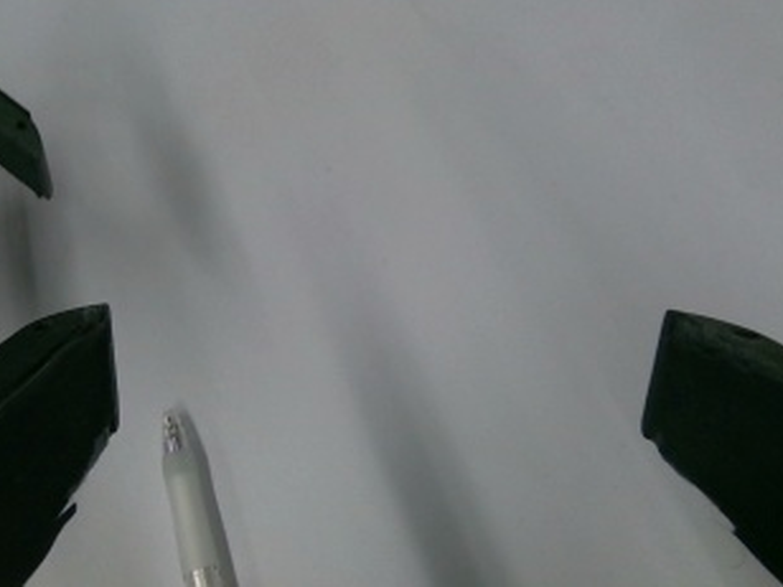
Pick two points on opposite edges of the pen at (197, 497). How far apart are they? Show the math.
Physical size ≈ 1.6 cm
Edge pixels: (171, 504), (215, 493)
Apparent size = sqrt((215 - 171)^2 + (504 - 493)^2) = 45 px
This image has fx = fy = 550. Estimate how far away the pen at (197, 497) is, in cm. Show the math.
Depth = focal length * physical size / apparent size = 550 * 1.6 / 45 = 19.6 cm
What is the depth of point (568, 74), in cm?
24.7
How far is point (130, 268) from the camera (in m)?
0.24
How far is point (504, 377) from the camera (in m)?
0.20
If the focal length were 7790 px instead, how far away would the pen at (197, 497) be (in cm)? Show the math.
Depth = focal length * physical size / apparent size = 7790 * 1.6 / 45 = 277.0 cm
